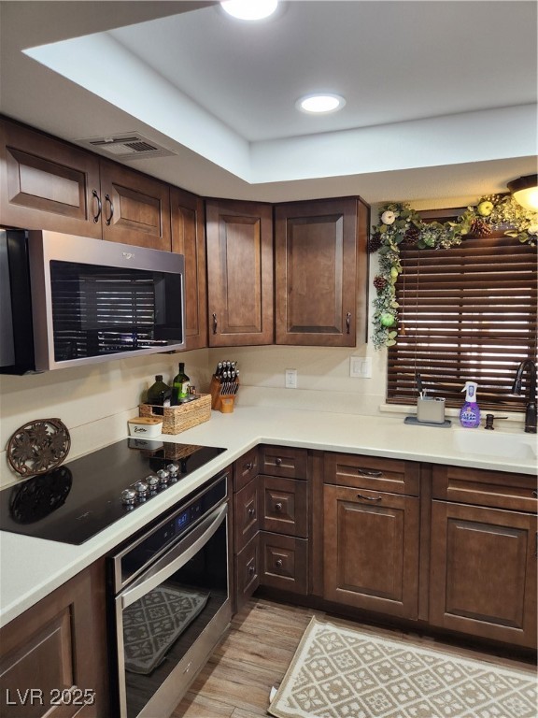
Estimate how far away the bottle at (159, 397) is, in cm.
258.6
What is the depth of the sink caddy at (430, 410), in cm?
267.8
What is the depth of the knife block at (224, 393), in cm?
302.7
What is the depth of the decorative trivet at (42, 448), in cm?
188.9
